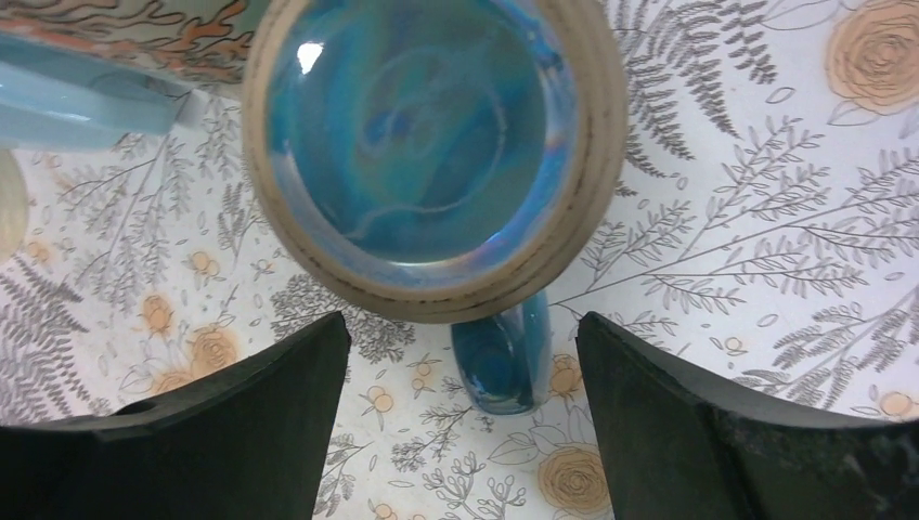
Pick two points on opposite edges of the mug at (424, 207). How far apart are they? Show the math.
True size ≈ 7.0 cm
Edges: (263, 207), (607, 207)
Size in pixels = 607 - 263 = 344 px
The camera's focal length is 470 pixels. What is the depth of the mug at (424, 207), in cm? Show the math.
Depth = focal length * true size / size in pixels = 470 * 7.0 / 344 = 9.6 cm
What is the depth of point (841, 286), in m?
0.186
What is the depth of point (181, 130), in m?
0.230
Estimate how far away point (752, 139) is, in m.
0.182
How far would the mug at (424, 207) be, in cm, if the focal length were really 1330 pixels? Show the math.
Depth = focal length * true size / size in pixels = 1330 * 7.0 / 344 = 27.1 cm
